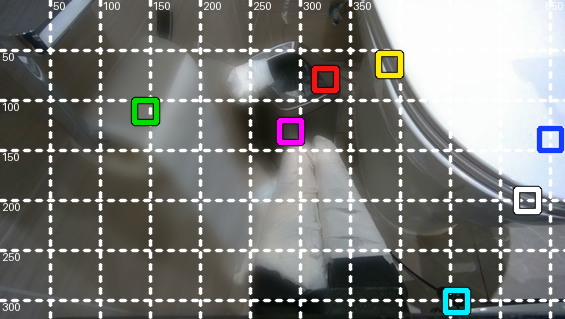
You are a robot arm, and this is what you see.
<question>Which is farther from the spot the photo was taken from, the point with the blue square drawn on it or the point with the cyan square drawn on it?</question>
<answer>The point with the cyan square drawn on it</answer>
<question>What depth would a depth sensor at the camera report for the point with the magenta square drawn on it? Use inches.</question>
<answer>26.4 inches</answer>
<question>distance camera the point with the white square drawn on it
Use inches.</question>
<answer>12.7 inches</answer>
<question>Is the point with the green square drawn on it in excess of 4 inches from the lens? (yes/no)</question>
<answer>Yes</answer>
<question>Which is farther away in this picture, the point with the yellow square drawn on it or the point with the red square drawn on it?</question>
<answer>The point with the red square drawn on it</answer>
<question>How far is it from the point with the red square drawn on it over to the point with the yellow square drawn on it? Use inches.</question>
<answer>8.0 inches</answer>
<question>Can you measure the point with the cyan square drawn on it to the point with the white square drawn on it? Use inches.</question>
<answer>10.4 inches</answer>
